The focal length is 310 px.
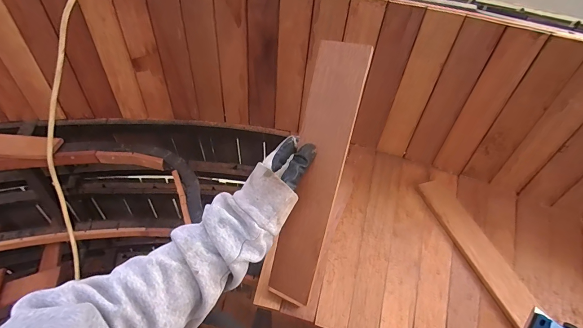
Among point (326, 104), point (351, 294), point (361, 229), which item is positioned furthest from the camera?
point (361, 229)

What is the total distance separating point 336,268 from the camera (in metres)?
0.57

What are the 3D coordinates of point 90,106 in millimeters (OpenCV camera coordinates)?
(-494, -142, 771)

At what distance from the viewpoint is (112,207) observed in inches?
43.62

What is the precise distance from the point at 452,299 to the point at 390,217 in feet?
0.58

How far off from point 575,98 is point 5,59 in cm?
114.5

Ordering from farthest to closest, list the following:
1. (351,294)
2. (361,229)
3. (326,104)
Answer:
(361,229) > (351,294) > (326,104)

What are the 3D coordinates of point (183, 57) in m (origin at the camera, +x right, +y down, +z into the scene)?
(-0.236, -0.234, 0.689)

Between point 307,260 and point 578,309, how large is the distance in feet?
1.72

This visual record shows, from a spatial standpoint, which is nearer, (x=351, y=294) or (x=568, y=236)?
(x=351, y=294)

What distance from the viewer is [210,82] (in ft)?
2.42

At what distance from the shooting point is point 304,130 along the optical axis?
40.2cm

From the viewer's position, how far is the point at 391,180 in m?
0.71

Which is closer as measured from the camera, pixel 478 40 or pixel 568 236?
pixel 478 40

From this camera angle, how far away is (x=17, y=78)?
72.0 centimetres

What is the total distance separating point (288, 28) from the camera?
2.091ft

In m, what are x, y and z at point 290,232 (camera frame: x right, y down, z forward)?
(-0.001, 0.090, 0.412)

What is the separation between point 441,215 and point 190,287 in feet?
1.70

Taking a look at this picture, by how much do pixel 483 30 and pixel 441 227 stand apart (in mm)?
374

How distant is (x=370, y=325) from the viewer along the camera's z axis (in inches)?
20.22

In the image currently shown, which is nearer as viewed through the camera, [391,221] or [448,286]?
[448,286]

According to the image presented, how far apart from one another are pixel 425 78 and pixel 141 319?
0.63 metres

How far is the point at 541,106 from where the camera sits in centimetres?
59.0
